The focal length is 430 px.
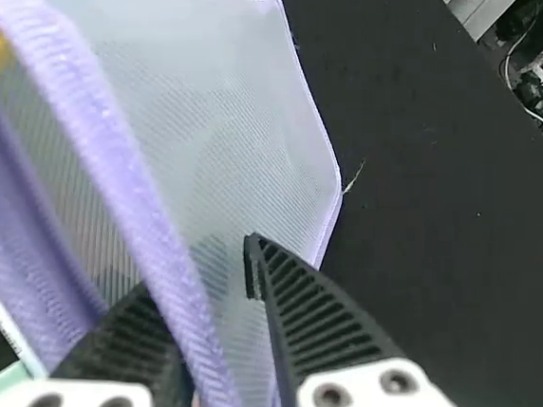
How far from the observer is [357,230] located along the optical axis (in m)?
0.277

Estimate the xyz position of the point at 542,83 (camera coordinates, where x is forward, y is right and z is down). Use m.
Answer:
(1.483, 0.929, -0.414)

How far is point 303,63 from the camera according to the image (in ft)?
0.951

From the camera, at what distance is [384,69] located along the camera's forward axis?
31.1cm

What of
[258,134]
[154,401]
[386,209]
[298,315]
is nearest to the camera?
[154,401]

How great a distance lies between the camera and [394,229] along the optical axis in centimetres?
28.7

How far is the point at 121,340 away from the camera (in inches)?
3.47

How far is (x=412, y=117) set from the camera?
0.311 m

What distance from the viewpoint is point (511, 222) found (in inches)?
12.64

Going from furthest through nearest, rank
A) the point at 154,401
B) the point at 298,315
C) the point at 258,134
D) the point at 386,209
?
the point at 386,209 → the point at 258,134 → the point at 298,315 → the point at 154,401

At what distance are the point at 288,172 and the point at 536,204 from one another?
0.733 ft

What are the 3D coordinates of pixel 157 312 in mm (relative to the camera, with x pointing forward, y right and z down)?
(96, -25, 24)

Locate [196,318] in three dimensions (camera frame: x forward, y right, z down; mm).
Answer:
(94, -16, 25)

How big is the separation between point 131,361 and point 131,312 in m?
0.014

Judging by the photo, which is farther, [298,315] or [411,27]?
[411,27]

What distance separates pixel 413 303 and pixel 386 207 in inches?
2.49

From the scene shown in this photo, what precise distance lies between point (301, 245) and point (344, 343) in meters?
0.132

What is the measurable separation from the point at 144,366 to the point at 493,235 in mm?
294

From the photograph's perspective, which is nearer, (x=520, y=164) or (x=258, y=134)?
(x=258, y=134)

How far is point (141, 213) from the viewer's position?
0.086 metres

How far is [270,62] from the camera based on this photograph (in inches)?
8.90
